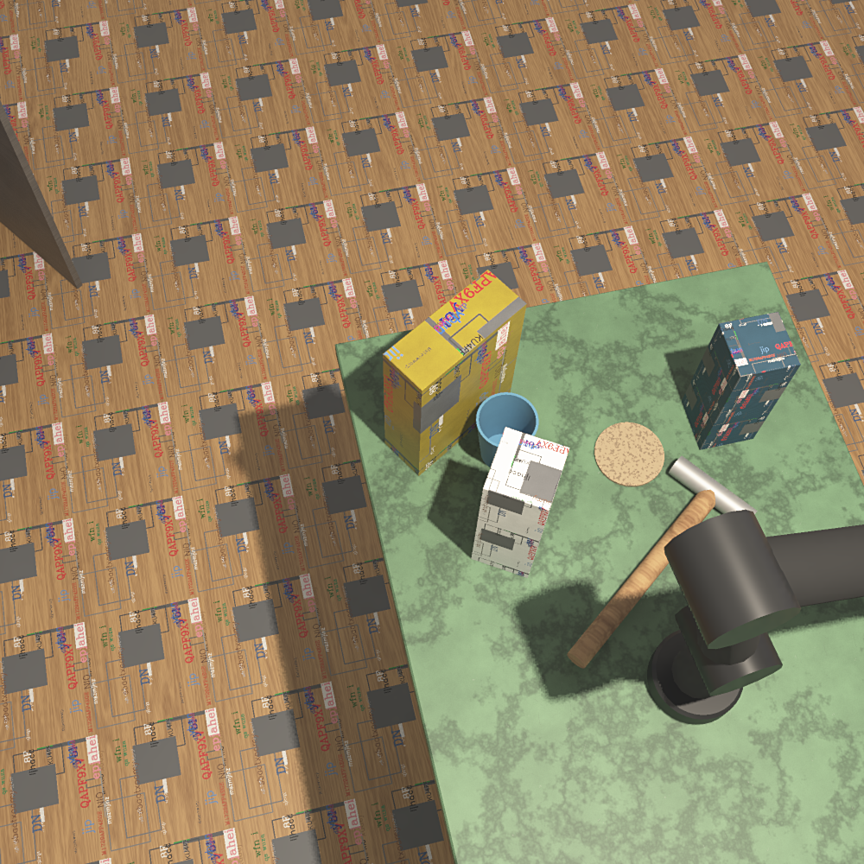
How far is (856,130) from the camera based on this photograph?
268.7 cm

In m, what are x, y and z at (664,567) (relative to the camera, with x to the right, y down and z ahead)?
(0.271, 0.157, 1.349)

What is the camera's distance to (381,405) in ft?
4.75

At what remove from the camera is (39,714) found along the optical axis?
6.754 ft

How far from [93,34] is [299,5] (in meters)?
0.49

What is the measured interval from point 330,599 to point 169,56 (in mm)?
1391

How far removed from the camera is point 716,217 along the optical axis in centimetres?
257.0

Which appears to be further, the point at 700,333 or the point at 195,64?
the point at 195,64

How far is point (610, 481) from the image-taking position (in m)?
1.41

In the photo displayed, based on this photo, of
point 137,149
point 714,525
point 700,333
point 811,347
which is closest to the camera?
point 714,525

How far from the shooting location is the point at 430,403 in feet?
4.11

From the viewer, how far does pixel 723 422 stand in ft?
4.50

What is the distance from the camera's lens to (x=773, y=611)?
86.9cm

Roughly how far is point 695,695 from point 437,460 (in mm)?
409

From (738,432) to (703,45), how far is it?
1.69 metres

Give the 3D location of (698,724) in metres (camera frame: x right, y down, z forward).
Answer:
(0.295, 0.324, 1.283)

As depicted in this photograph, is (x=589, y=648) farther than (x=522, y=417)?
No
